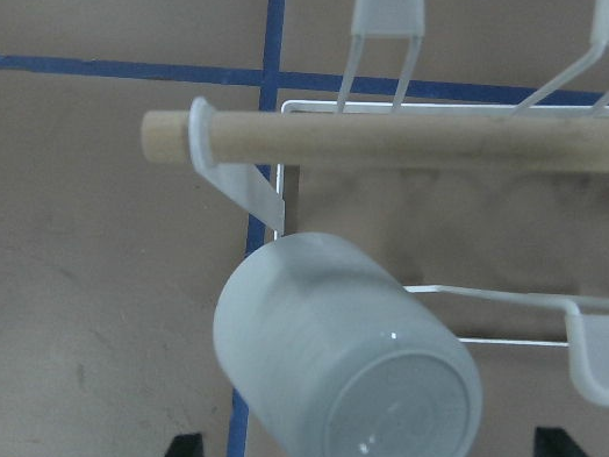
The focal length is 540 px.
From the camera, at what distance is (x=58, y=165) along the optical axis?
0.33m

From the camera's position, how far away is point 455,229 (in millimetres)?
300

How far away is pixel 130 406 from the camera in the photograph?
0.31m

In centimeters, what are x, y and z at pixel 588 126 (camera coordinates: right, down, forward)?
(6.8, -2.5, 12.8)

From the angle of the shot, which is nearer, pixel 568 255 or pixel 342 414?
pixel 342 414

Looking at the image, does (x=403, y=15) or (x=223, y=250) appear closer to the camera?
(x=403, y=15)

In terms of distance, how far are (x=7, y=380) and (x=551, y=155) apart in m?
0.32

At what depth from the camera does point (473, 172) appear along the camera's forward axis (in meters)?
0.30

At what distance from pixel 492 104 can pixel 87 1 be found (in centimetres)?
24.9

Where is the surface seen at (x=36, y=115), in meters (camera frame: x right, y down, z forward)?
(-0.160, -0.067, 0.332)

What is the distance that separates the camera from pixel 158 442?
0.992 feet

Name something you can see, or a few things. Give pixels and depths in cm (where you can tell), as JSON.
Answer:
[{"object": "white rack", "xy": [485, 113]}, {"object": "grey IKEA cup", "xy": [346, 377], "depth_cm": 15.6}]

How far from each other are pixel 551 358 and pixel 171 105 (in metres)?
0.26

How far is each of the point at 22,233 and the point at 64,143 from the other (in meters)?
0.06

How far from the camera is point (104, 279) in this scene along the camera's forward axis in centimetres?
31.7

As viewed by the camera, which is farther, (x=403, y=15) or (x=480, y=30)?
(x=480, y=30)

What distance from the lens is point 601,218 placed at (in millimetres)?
293

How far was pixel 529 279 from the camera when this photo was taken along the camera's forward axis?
0.29m
